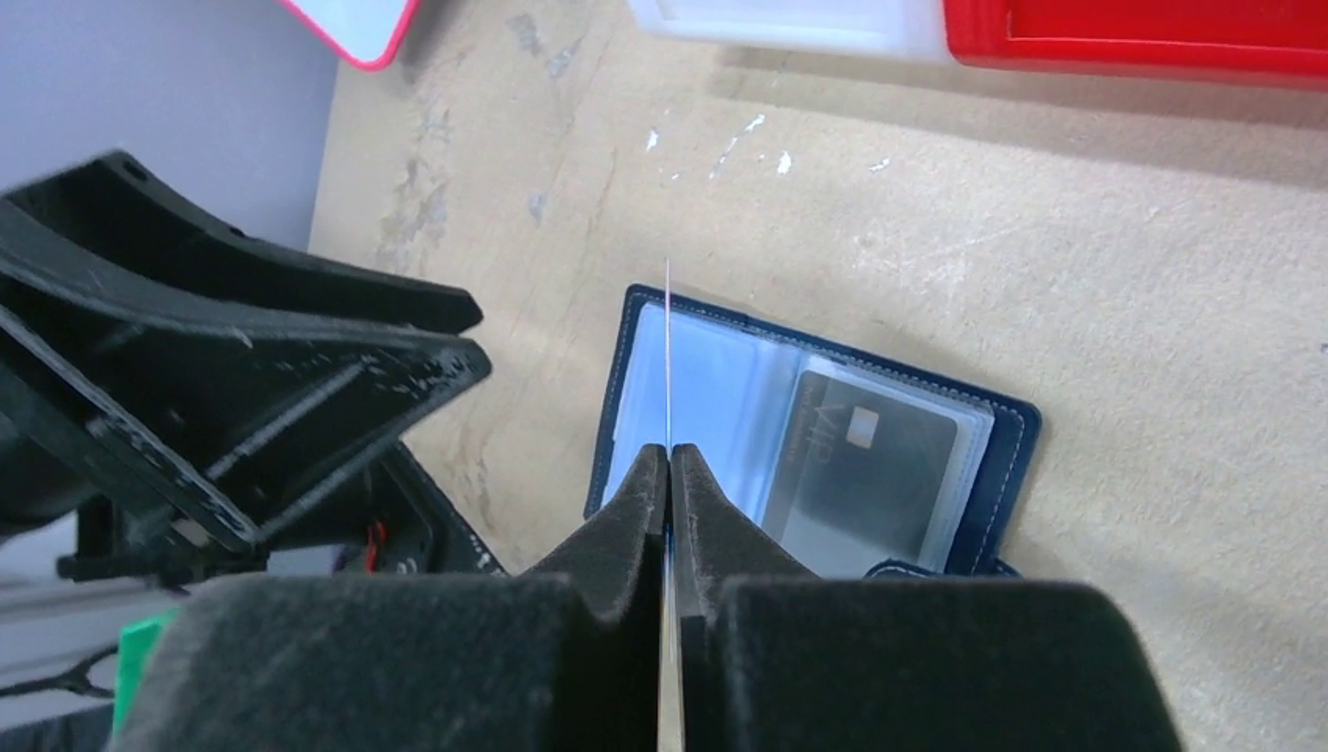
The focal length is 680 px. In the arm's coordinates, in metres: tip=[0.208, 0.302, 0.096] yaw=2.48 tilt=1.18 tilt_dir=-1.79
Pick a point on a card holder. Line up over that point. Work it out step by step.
Card holder: pixel (860, 447)
Spot straight below the gripper: (854, 454)
Gap right in the picture ≈ 0.002 m
Gap up in the picture ≈ 0.002 m
Picture right, in the arm's axes = (cos(yaw), sin(yaw)) = (cos(2.48), sin(2.48)) = (-0.789, 0.614)
Picture up, in the arm's axes = (-sin(yaw), cos(yaw)) = (-0.614, -0.789)
Move = gap right · picture right + gap up · picture up = 0.002 · (-0.789, 0.614) + 0.002 · (-0.614, -0.789) = (-0.003, 0.000) m
Goal = tip + move = (0.208, 0.302) + (-0.003, 0.000) = (0.205, 0.302) m
Distance to move = √((-0.003)² + 0.000²) = 0.003 m
Lined up already (within 0.02 m)? 0.003 < 0.02, so yes
